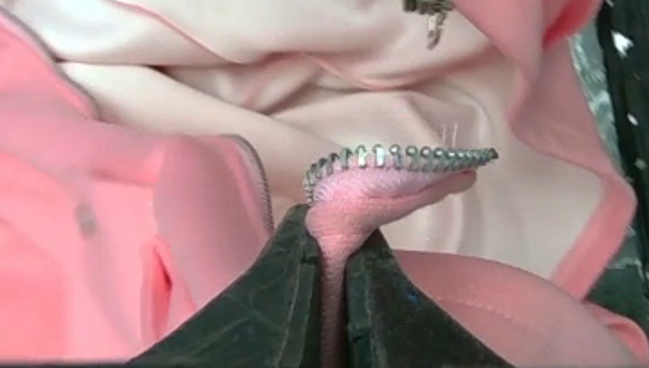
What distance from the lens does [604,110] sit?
460mm

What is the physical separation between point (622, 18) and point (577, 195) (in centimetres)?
11.2

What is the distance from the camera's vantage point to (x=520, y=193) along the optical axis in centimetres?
44.9

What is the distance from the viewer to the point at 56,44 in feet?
1.485

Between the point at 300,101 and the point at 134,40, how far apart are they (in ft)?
0.330

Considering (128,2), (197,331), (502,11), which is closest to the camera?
(197,331)

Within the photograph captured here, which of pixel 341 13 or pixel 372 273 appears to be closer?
pixel 372 273

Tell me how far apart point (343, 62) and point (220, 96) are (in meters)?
0.074

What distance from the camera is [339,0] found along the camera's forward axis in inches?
16.77

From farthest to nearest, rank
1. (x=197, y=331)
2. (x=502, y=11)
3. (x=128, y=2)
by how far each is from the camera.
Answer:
(x=128, y=2), (x=502, y=11), (x=197, y=331)

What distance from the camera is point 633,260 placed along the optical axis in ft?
1.485

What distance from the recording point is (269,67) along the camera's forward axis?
0.448m

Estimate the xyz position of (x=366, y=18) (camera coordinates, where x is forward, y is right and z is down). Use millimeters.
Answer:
(427, 24, -92)

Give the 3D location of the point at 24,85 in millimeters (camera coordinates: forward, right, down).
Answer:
(438, -168, -56)

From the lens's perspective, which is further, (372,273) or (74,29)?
(74,29)

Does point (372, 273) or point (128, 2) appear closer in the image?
point (372, 273)

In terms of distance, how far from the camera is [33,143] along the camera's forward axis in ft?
1.296

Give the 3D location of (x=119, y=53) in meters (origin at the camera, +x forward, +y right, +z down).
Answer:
(0.438, -0.115, -0.074)

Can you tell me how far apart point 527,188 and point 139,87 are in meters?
0.229

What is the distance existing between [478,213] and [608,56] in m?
0.126

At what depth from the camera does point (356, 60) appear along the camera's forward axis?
43.7cm

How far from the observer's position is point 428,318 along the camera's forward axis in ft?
0.304
